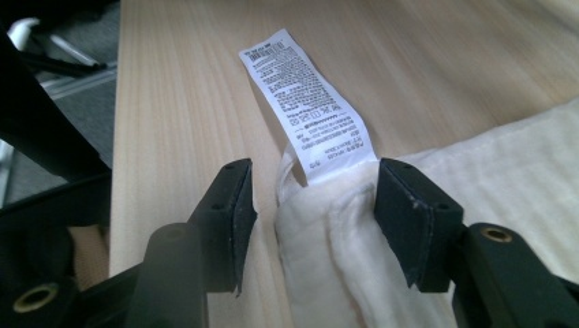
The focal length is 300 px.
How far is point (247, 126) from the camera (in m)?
0.138
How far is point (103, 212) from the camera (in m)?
0.295
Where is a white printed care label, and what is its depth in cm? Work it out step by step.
Location: (322, 125)
Edges: (280, 121), (335, 91)
Size in the image = √((335 - 280)² + (121 - 91)²) = 63 px
Actual size ≈ 2.9 cm
Distance = focal length × actual size / size in the image = 300 × 2.9 / 63 = 13.8 cm
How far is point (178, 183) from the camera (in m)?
0.129
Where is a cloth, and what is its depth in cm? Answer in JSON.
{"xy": [505, 172], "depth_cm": 11.0}
